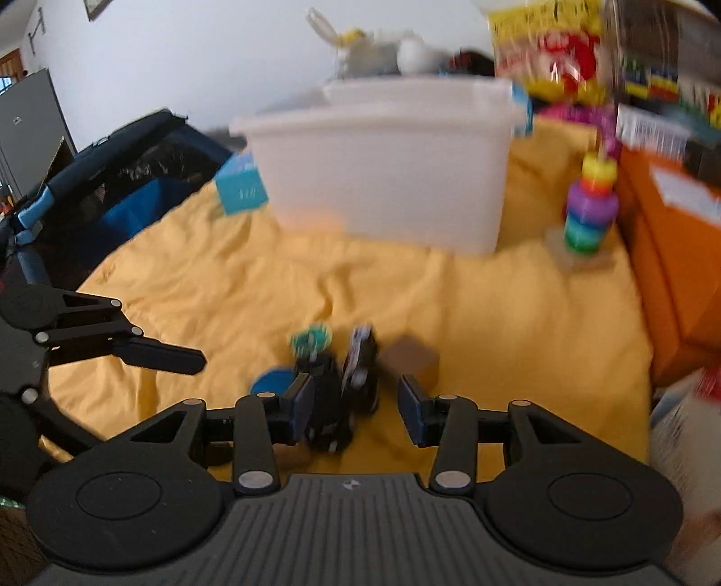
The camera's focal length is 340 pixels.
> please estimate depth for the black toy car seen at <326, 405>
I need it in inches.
7.2 in
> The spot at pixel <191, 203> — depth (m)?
0.432 m
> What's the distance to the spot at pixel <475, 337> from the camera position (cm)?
21.4 cm
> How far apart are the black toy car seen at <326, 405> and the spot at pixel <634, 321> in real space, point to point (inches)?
8.8 in
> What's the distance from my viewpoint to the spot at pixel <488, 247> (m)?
0.265 m
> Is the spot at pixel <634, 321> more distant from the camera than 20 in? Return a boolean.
false
